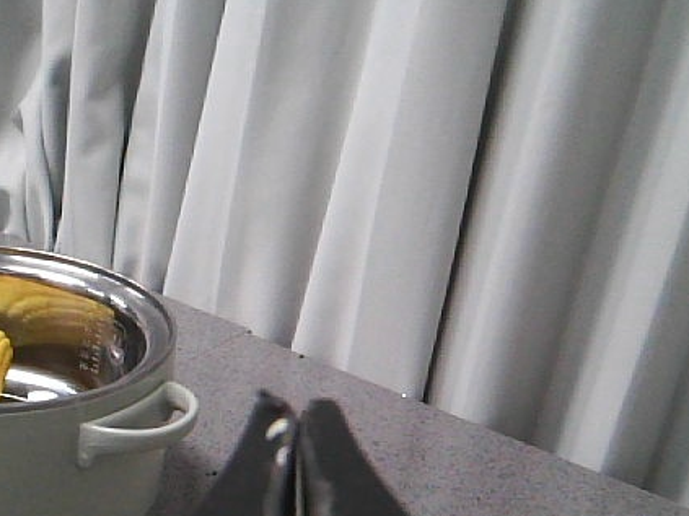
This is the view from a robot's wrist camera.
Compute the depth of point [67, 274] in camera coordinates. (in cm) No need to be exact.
57cm.
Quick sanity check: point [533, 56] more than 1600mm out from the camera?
No.
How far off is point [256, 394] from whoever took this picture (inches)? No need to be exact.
29in.
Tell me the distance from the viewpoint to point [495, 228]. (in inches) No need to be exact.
30in.
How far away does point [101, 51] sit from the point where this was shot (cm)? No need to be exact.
90cm.
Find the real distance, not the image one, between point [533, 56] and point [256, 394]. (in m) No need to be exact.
0.39m.
